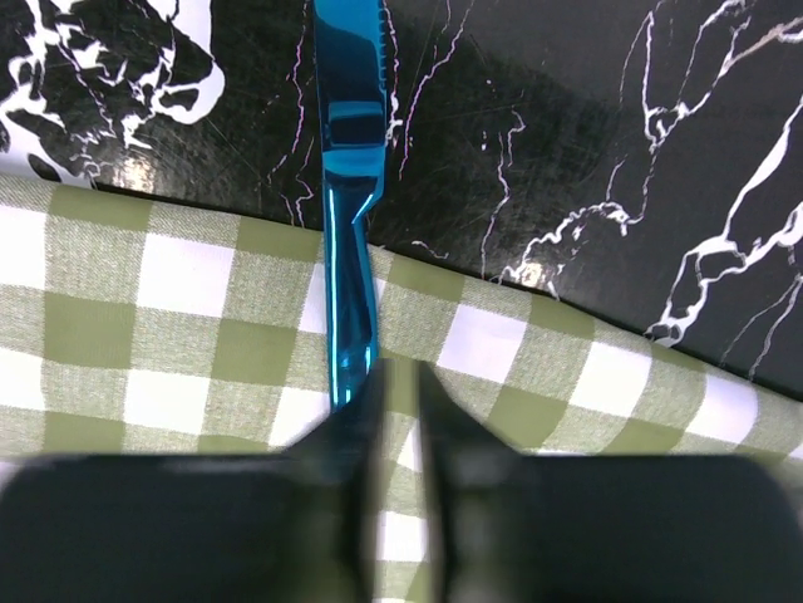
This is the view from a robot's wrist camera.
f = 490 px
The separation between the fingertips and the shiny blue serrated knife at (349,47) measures 9.6 centimeters.
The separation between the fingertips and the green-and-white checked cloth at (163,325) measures 7.7 centimeters.
